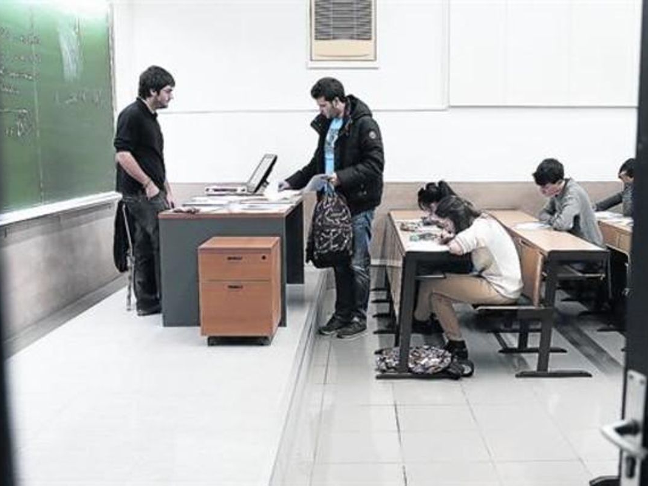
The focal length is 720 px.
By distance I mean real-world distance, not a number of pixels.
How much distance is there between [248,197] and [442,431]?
2.48m

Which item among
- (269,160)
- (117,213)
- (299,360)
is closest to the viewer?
(299,360)

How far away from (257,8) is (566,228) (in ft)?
10.4

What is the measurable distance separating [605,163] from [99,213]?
4.19 metres

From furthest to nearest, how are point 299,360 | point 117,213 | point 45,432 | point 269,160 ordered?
1. point 269,160
2. point 117,213
3. point 299,360
4. point 45,432

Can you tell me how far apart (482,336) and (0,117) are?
10.6 ft

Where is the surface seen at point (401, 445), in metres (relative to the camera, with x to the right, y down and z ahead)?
(0.34, 0.88, 3.16)

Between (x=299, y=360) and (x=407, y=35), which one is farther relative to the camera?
(x=407, y=35)

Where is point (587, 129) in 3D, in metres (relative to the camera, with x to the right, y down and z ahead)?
(2.24, -0.97, 6.16)

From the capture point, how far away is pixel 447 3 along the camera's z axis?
19.7ft

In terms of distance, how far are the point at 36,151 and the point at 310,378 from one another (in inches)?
85.1

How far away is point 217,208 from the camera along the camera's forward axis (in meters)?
4.46

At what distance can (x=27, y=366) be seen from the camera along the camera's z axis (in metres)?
3.65

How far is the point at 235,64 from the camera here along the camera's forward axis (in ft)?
20.2

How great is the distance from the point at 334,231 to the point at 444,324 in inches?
33.5

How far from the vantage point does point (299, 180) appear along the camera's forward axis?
5225mm

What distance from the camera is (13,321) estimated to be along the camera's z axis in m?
4.08

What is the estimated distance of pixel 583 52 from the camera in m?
6.05

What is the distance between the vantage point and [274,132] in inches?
244

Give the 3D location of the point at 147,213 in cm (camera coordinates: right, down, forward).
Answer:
(-108, -18, 443)

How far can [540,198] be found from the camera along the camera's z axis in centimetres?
621

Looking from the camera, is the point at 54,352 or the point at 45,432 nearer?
the point at 45,432
